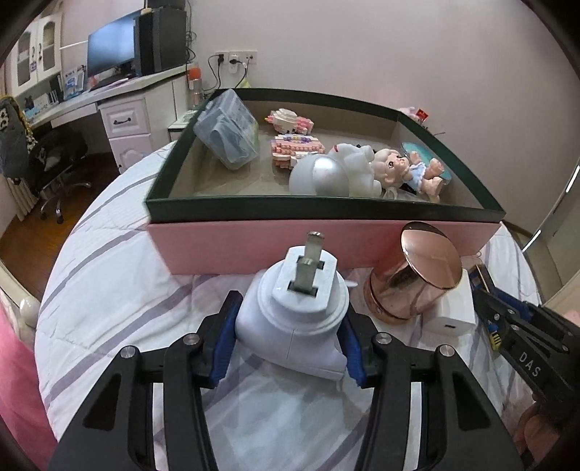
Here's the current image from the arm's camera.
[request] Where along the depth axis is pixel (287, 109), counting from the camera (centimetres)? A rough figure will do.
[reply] 26
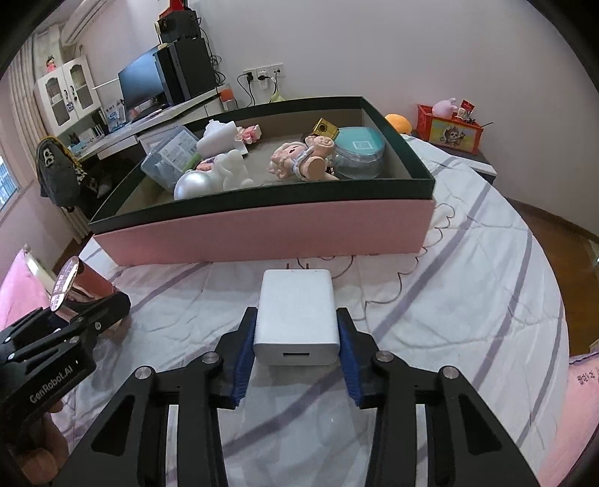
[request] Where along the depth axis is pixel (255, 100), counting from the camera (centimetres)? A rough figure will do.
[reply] 115
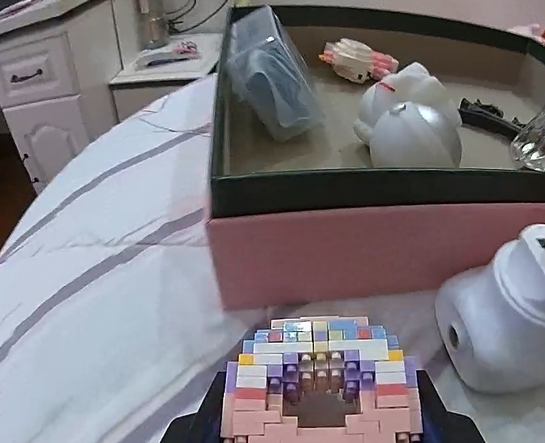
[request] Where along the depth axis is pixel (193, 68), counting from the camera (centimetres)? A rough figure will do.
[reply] 107
